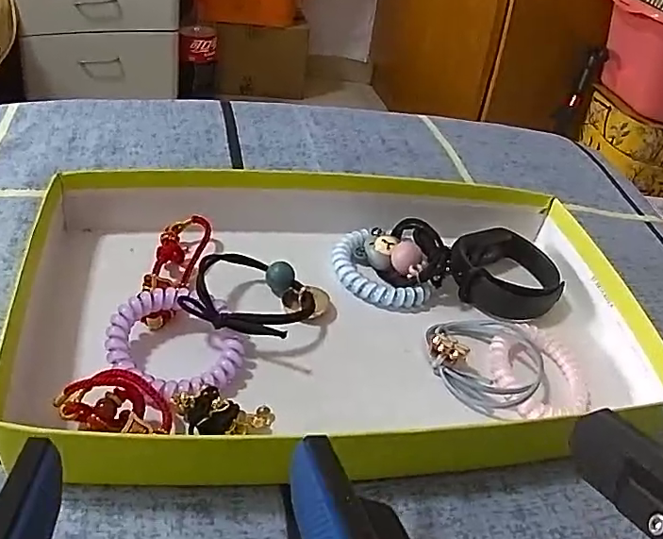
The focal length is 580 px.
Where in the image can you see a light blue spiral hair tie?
(375, 289)

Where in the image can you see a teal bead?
(280, 275)

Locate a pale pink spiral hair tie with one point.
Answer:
(567, 366)

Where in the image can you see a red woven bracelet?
(103, 398)

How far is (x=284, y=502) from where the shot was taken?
7.22 inches

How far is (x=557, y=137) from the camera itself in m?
0.47

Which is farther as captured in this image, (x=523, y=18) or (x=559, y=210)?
(x=523, y=18)

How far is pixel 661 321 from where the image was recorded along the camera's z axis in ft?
1.02

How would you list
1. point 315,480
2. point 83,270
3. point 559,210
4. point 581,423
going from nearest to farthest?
point 315,480 < point 581,423 < point 83,270 < point 559,210

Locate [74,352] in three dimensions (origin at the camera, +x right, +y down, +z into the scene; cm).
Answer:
(-10.0, 3.3, 20.9)

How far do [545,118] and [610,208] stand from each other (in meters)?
0.83

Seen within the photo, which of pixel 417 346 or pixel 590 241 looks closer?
pixel 417 346

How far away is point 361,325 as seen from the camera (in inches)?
10.01

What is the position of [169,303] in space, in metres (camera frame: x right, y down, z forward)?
(-0.064, 0.013, 0.224)

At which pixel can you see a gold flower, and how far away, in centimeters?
(461, 370), 24.4 centimeters

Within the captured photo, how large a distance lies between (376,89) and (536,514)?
1.73 m

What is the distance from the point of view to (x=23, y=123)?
1.132 ft

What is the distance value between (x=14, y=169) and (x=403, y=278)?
0.23 metres

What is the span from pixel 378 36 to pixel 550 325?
1619mm

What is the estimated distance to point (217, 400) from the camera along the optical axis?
0.19 m

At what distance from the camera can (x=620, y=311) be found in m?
0.27

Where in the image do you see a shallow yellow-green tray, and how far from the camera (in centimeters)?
(32, 304), 20.1 centimeters

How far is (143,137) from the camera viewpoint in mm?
351
